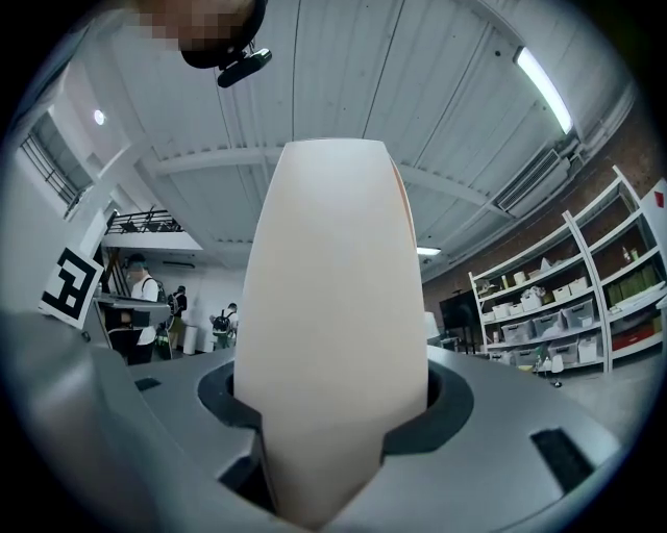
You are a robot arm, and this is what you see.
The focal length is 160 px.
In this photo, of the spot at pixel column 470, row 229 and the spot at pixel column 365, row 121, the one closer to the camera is the spot at pixel column 365, row 121.
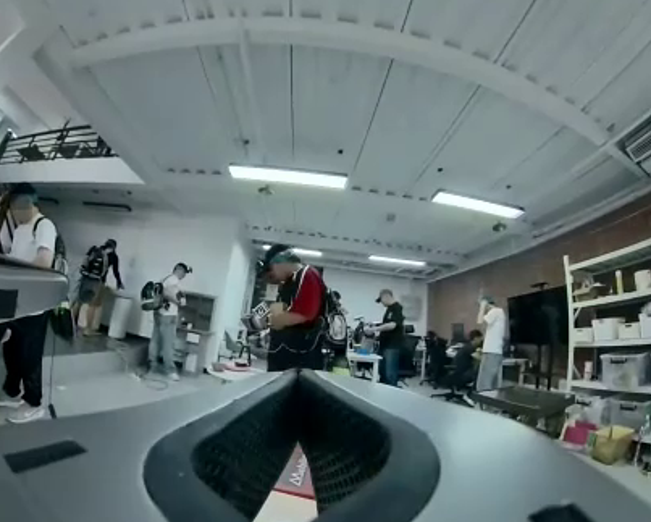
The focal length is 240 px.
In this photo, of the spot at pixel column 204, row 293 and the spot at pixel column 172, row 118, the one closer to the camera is the spot at pixel column 172, row 118.
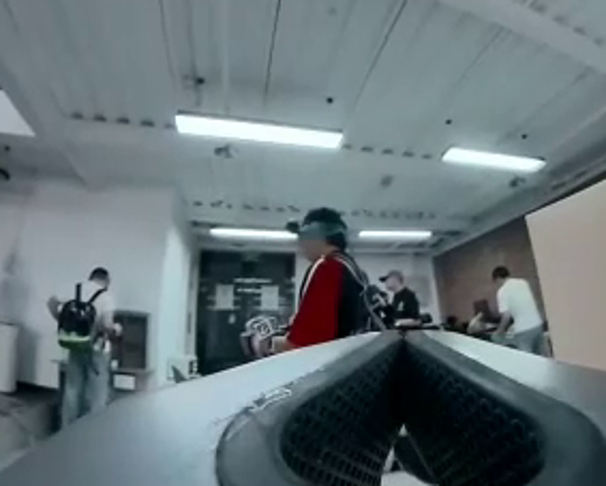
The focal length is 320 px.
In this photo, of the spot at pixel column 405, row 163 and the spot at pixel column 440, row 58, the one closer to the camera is the spot at pixel column 440, row 58.
